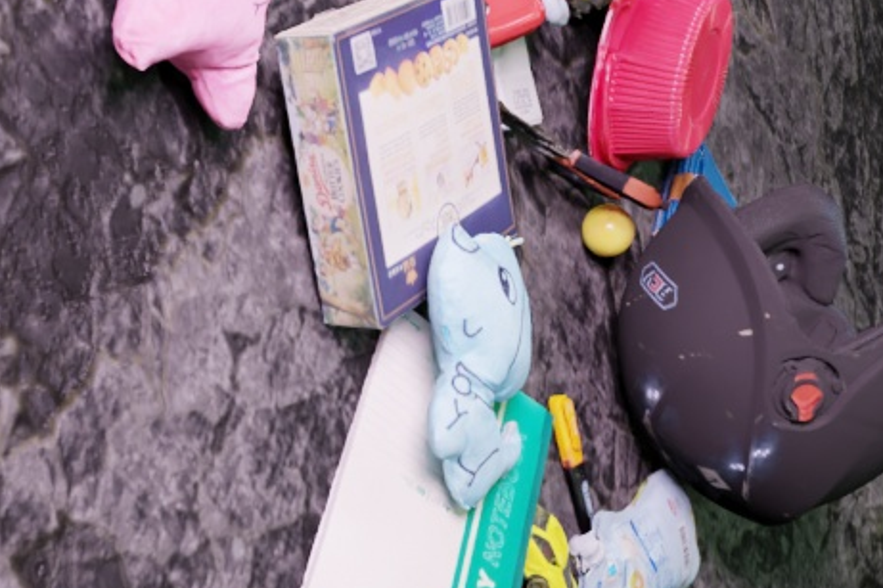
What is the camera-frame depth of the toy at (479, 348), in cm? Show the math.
Edges: (459, 223), (463, 508)
Real span across the view ≈ 17.4 cm
Span in pixels = √((463 - 459)² + (508 - 223)²) = 285 px
Focal length ≈ 1760 px
Distance from the camera = focal length · real span / span in pixels = 1760 · 17.4 / 285 = 107.5 cm
